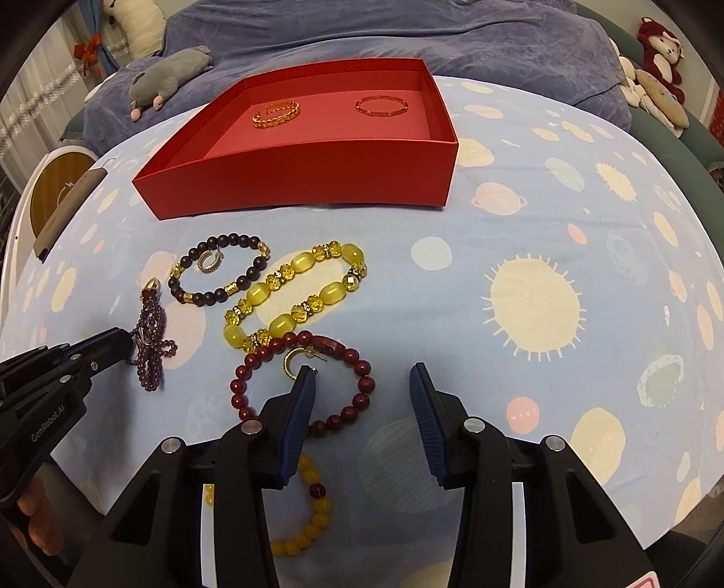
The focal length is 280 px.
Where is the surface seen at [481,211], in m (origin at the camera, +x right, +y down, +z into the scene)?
(0.079, -0.063, 0.171)

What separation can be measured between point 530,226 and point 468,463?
162 millimetres

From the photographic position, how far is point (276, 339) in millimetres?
135

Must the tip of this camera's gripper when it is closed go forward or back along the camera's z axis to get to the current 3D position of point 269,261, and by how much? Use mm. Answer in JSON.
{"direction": "forward", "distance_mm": 35}

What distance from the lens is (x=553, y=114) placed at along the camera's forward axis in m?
0.262

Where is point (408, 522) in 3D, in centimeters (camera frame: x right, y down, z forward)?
(2.0, 9.5, 9.4)

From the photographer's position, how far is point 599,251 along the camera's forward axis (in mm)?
151

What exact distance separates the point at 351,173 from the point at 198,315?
0.124 m

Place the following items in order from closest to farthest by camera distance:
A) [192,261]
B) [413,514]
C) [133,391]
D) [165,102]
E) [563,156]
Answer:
[413,514]
[133,391]
[192,261]
[563,156]
[165,102]

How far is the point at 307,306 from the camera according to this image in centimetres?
14.4

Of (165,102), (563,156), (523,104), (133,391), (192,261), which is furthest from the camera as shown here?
(165,102)

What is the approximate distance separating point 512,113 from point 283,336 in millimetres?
354

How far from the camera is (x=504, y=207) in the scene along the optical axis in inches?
6.76

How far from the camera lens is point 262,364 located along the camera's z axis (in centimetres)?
13.4

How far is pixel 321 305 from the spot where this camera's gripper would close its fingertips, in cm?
4.6

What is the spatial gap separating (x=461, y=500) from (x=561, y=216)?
0.199 m

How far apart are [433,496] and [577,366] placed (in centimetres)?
10.2

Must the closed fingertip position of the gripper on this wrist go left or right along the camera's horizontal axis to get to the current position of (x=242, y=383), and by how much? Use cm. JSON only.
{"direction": "left", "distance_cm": 6.2}

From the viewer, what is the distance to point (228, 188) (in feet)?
0.544

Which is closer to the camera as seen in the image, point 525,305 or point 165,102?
point 525,305

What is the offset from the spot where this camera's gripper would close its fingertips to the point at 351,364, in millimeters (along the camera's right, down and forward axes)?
(-7, -8, 1)

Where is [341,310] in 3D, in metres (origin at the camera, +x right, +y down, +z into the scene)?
(-0.012, 0.003, 0.146)

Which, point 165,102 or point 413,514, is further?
point 165,102

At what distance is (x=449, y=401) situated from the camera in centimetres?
9.2

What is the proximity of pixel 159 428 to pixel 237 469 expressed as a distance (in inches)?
4.11

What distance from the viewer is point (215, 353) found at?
13.6cm
